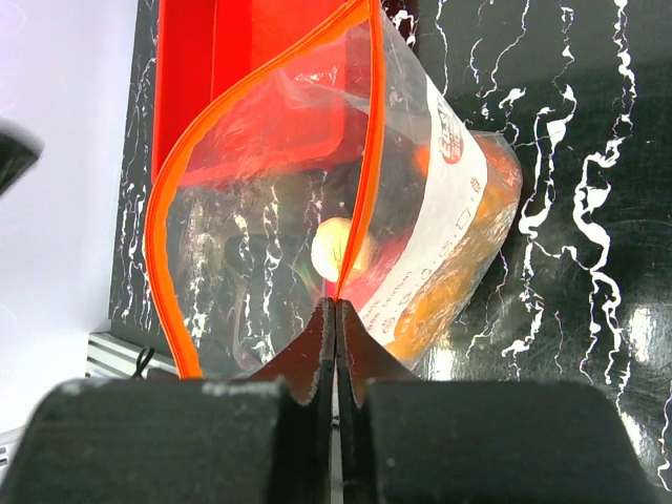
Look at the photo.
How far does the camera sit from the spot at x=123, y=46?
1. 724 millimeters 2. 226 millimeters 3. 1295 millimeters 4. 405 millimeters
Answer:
1
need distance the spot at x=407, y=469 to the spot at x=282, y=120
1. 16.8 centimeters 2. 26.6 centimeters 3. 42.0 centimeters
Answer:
1
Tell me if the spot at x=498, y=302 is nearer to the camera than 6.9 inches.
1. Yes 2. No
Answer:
2
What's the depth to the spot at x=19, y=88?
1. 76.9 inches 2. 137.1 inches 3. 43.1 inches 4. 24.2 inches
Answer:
4
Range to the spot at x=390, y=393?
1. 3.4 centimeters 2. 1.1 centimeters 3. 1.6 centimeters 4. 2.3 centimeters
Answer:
1
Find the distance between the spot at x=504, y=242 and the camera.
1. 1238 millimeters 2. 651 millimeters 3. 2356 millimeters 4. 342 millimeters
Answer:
4
